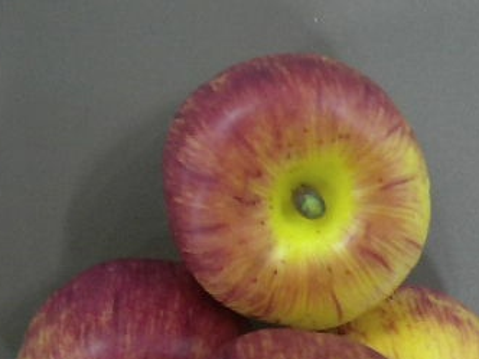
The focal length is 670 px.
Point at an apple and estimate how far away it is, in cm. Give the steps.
Location: (297, 196)
Edges: (233, 67), (357, 315)
Size in the image = √((357 - 233)² + (315 - 67)²) = 277 px
Actual size ≈ 6.4 cm
Depth = focal length × actual size / size in the image = 670 × 6.4 / 277 = 15.5 cm
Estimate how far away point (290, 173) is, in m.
0.152
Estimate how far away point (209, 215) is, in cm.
15.0
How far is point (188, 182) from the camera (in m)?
0.153
